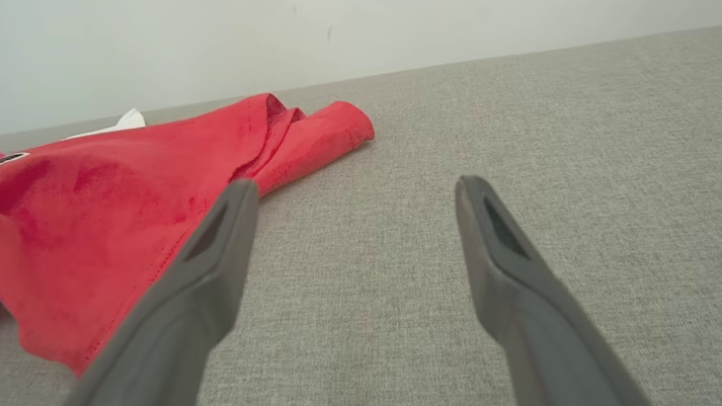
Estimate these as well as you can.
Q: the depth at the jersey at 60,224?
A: 24.4 centimeters
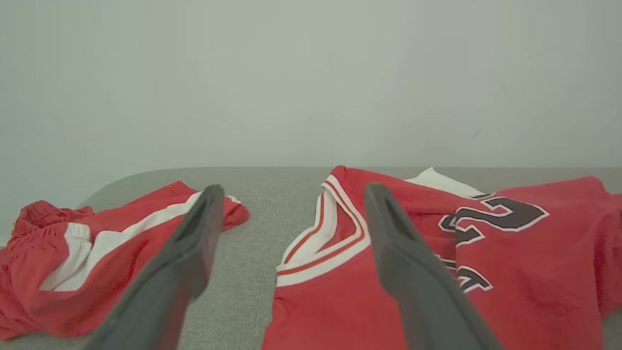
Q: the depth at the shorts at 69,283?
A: 22.6 centimeters
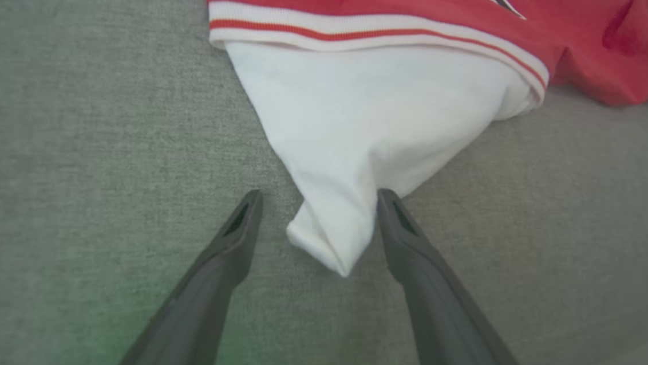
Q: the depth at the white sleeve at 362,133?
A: 11.9 centimeters
